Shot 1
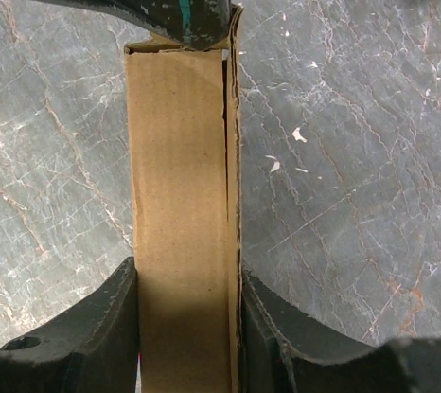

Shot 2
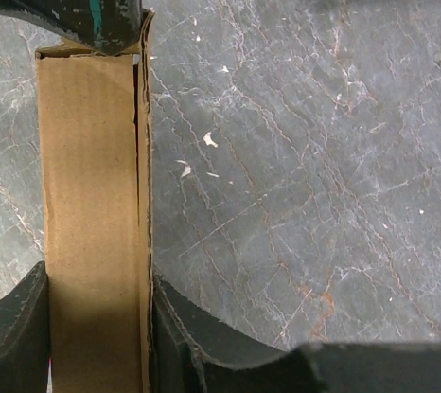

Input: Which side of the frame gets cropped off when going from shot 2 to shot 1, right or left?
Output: Right.
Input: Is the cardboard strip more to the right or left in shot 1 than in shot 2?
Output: Right.
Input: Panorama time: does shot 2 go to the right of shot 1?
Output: Yes.
